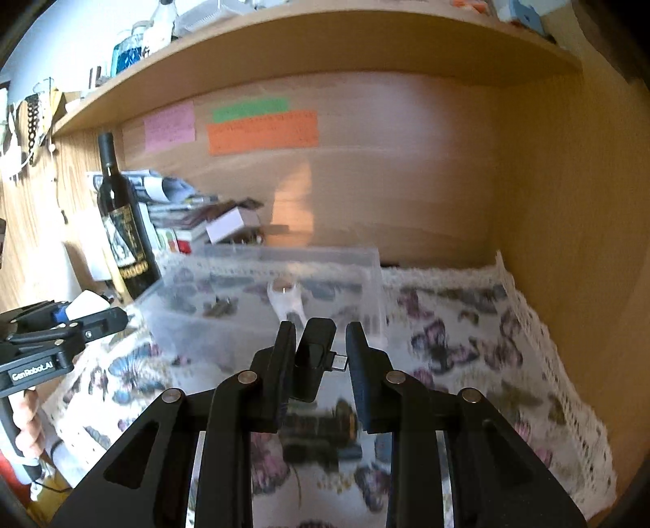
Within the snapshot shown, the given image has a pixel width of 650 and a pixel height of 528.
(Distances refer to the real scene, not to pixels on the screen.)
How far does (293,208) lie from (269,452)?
1.208ft

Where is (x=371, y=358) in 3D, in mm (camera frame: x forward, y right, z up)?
(89, 20, -33)

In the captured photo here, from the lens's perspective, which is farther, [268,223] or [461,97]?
[268,223]

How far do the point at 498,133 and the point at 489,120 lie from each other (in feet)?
0.084

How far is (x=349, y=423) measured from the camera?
175 millimetres

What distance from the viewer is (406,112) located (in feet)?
1.033

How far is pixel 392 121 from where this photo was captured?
12.86 inches

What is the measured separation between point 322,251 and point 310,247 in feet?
0.465

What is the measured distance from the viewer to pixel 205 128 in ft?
1.227

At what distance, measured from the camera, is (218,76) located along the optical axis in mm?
265

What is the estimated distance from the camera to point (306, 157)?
1.250 feet

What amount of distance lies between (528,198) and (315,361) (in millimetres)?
338

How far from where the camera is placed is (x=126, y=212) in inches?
11.50

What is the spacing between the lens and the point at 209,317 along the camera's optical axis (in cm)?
30.4

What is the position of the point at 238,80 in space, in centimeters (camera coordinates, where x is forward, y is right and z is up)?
(30.1, -12.9, 30.1)

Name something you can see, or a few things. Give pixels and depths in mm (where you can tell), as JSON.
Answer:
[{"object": "small black USB adapter", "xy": [315, 358], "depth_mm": 114}, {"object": "wooden shelf", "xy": [325, 53]}]

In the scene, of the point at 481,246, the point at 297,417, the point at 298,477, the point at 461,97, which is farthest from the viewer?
the point at 481,246

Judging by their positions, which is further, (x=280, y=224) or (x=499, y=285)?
(x=280, y=224)
